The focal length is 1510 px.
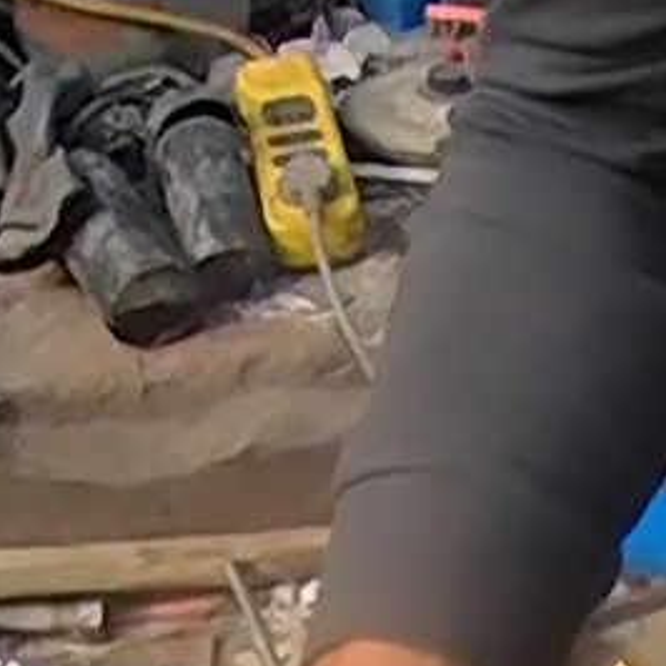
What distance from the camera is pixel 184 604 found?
2.832 ft

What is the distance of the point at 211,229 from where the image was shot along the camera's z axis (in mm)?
854

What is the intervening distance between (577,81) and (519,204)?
3.5cm

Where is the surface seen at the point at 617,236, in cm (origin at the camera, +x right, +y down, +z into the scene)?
(7.4, -2.5, 39.1)

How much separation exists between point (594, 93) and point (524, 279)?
0.052 m

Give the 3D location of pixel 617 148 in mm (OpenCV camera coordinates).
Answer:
(74, -48, 390)

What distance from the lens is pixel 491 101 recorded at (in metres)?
0.406

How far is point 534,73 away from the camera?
39.3 cm

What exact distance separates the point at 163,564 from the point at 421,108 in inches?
13.87

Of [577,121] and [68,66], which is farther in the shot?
[68,66]

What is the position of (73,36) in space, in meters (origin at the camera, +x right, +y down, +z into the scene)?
(-0.178, -0.203, 1.025)

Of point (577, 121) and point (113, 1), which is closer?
point (577, 121)

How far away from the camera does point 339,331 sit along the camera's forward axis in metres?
0.839

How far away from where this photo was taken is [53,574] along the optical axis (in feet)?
2.766

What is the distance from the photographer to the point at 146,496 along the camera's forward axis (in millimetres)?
844

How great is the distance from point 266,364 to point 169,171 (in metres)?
0.141

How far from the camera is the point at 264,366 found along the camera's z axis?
0.837 metres

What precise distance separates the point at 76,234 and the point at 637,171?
0.489 m

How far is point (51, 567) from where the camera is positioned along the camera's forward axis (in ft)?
2.761

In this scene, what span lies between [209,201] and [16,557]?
0.722ft
